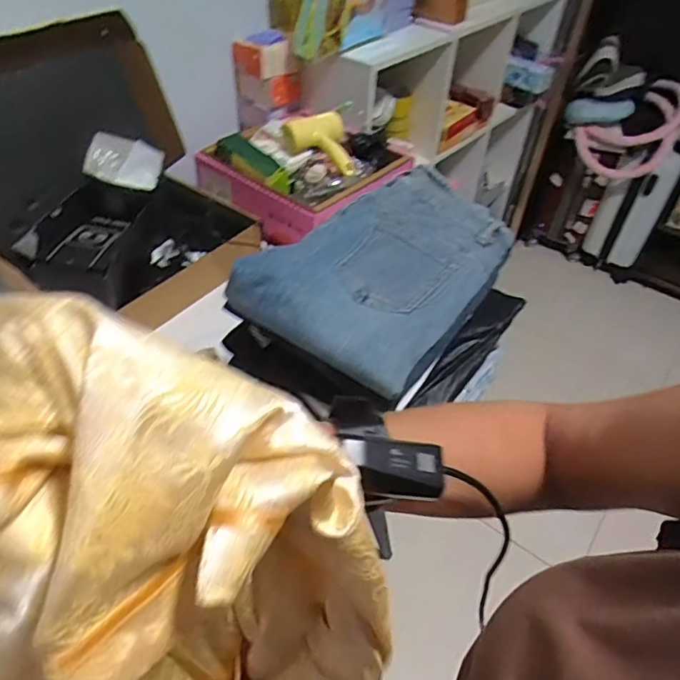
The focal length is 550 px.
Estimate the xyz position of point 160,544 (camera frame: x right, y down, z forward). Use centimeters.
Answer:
(-7.3, 8.4, 22.3)

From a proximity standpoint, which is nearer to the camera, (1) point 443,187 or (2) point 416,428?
(2) point 416,428

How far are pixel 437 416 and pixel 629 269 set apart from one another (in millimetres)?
2109

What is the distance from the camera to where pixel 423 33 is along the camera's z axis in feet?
4.375

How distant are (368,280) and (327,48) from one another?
730 mm

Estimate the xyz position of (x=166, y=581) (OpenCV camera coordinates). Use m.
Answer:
(-0.080, 0.111, 0.253)

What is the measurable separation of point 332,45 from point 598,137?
4.291ft

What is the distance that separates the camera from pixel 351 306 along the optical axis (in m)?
0.608

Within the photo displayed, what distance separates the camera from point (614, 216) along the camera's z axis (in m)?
2.017

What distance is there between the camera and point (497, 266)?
2.296 ft

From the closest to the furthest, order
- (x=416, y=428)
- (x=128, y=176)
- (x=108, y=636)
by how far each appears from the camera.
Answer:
(x=108, y=636)
(x=416, y=428)
(x=128, y=176)

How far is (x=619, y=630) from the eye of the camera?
24.0cm

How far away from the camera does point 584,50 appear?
1.828 metres

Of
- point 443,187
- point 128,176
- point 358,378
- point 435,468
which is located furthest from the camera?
point 128,176

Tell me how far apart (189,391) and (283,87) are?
3.748 ft

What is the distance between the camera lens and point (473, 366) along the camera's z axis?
0.740 meters

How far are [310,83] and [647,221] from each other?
1510 millimetres

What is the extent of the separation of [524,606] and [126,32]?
99.2 cm

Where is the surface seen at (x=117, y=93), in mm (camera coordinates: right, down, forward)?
(-382, -424, 941)

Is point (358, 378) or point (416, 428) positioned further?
point (358, 378)

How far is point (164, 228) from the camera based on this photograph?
1033 mm

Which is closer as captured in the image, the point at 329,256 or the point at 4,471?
the point at 4,471

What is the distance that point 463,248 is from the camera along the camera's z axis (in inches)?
26.71
